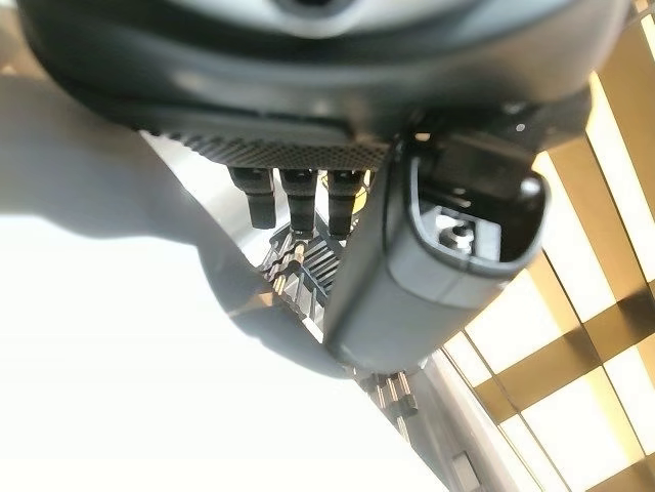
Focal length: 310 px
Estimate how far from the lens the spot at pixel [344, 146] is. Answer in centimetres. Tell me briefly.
Estimated at 6.6 centimetres.
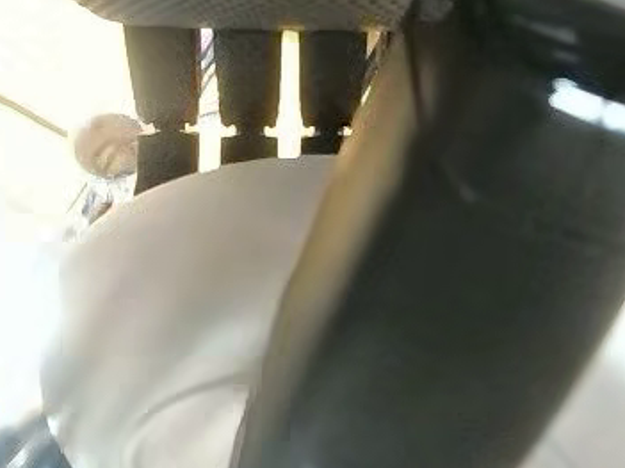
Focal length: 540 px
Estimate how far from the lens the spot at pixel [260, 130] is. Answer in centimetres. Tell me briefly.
Estimated at 13.1 centimetres.
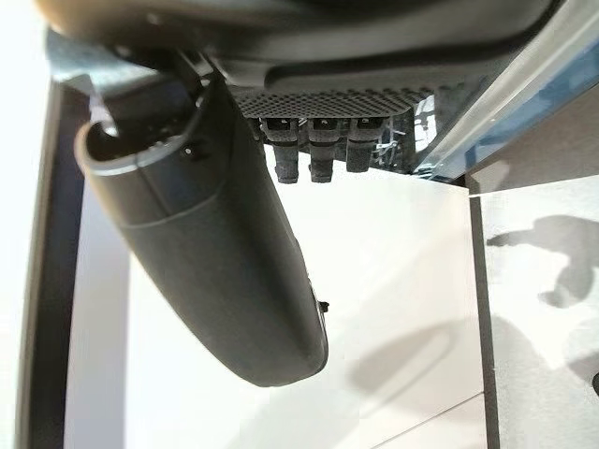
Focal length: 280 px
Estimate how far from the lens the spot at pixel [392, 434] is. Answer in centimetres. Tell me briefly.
Estimated at 43.5 centimetres.
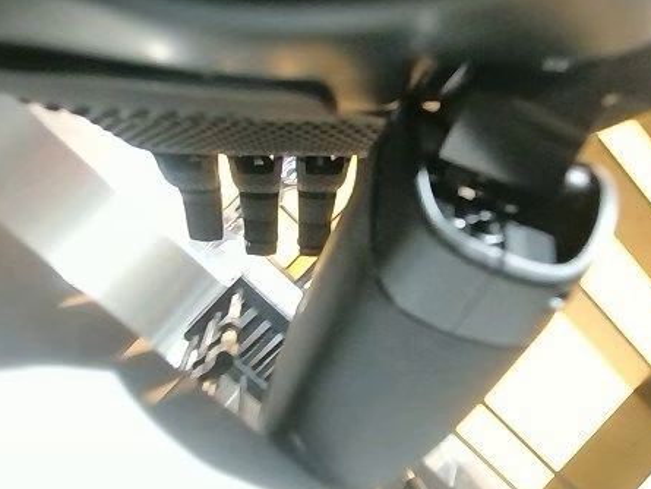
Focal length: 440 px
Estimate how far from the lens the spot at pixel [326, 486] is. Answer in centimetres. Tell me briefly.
Estimated at 8.7 centimetres.
